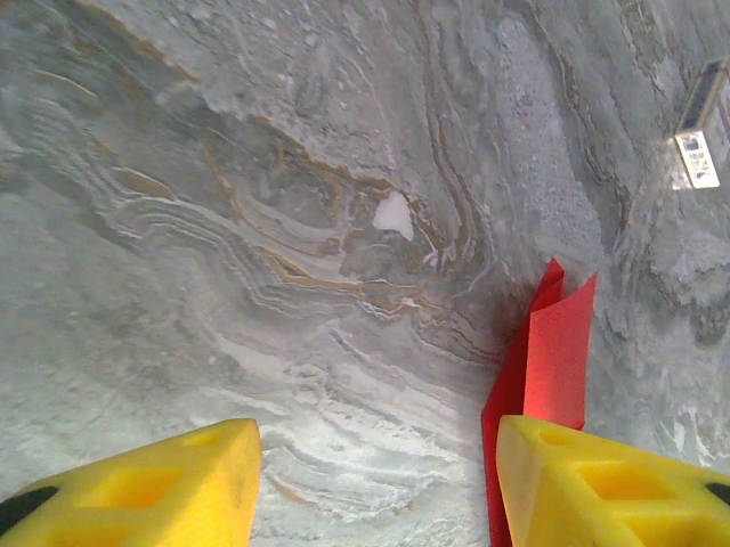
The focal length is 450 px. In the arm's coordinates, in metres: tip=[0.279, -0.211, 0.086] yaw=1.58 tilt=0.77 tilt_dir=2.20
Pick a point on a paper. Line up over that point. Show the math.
Paper: at (559, 353)
Where the gripper would land: (243, 374)
Offset right in the image ≈ 0.175 m
Offset up in the image ≈ -0.015 m, after correcting for the viewing angle (in raw pixels, the point is above the landing spot)
Image right, in the arm's axes = (cos(yaw), sin(yaw)) = (cos(1.58), sin(1.58)) = (-0.009, 1.000)
Image up, in the arm's axes = (-sin(yaw), cos(yaw)) = (-1.000, -0.009)
Move = offset right · image right + offset up · image up = 0.175 · (-0.009, 1.000) + (-0.015) · (-1.000, -0.009) = (0.013, 0.175) m
Target = tip + move = (0.279, -0.211) + (0.013, 0.175) = (0.292, -0.036) m
Distance to move = √(0.013² + 0.175²) = 0.175 m
Lined up already (within 0.02 m)? 0.175 ≥ 0.02, so no
